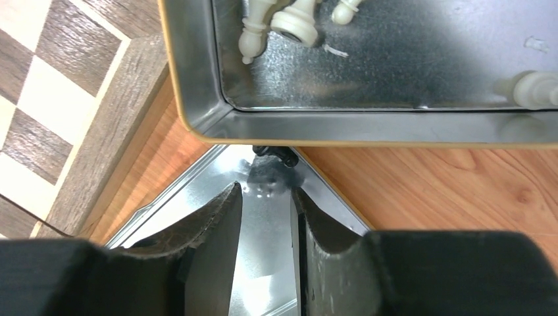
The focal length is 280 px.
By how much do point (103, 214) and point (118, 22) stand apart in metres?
0.127

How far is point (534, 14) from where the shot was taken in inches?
4.52

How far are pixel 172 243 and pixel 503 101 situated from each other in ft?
0.489

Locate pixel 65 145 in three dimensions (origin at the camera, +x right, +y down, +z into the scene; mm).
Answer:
(-104, -5, 138)

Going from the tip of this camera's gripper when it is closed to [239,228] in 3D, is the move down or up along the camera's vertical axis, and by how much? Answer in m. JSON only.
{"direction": "down", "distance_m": 0.019}

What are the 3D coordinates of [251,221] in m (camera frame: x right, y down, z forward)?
(-0.015, 0.040, 0.172)

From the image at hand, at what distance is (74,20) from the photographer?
0.378ft

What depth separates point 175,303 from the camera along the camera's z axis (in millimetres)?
61

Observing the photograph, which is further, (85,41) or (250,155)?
(250,155)

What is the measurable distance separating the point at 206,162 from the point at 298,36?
0.085 metres

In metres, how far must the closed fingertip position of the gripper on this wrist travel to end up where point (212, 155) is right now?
0.036

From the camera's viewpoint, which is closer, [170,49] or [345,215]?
[170,49]

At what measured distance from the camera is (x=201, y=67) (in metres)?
0.119

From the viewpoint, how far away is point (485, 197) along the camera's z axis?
0.148 m

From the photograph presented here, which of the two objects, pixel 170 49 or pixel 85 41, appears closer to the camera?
pixel 170 49

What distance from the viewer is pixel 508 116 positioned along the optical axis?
12.6cm

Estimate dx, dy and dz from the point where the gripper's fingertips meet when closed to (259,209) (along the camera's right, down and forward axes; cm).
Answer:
(-0.4, 1.4, 1.8)

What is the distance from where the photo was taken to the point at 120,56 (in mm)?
118

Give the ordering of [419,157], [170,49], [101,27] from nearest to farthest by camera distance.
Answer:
[170,49]
[101,27]
[419,157]

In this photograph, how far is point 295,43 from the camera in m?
0.130

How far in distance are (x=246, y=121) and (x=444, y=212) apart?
11.9cm

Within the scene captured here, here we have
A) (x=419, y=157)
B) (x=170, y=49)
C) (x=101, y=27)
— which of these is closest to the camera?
(x=170, y=49)

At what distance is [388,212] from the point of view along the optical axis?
0.520 feet

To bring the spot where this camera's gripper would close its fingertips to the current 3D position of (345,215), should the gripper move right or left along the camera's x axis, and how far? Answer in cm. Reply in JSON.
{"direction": "right", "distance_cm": 4.6}

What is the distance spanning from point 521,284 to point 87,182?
16.9 cm

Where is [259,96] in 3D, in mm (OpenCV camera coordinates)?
(-8, -30, 141)

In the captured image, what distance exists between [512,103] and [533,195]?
2.10 inches
